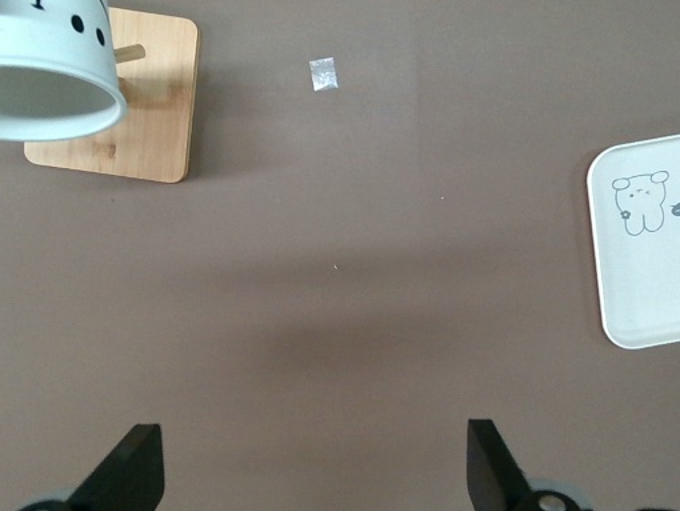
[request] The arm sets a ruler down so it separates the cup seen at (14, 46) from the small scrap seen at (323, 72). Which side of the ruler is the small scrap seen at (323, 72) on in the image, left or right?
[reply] right
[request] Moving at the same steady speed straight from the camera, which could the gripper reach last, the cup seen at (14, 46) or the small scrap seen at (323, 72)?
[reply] the small scrap
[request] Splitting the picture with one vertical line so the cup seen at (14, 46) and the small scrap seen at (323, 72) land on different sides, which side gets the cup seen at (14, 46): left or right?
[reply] left
